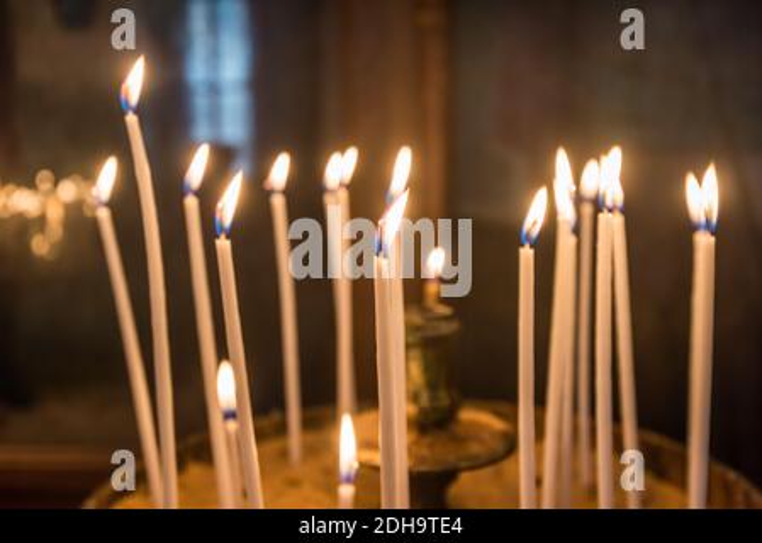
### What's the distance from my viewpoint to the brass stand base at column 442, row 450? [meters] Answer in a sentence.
From the lens, the brass stand base at column 442, row 450 is about 0.653 meters away.

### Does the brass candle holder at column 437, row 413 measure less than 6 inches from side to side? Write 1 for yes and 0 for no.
1

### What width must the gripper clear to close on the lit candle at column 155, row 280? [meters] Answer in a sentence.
From the image, the width of the lit candle at column 155, row 280 is estimated at 0.007 meters.

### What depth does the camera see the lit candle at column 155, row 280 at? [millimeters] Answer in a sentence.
From where the picture was taken, the lit candle at column 155, row 280 is about 604 millimeters away.

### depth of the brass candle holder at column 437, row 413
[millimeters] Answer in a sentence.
The estimated depth of the brass candle holder at column 437, row 413 from the camera is 677 millimeters.

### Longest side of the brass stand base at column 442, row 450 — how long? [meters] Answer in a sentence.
The length of the brass stand base at column 442, row 450 is about 0.087 meters.

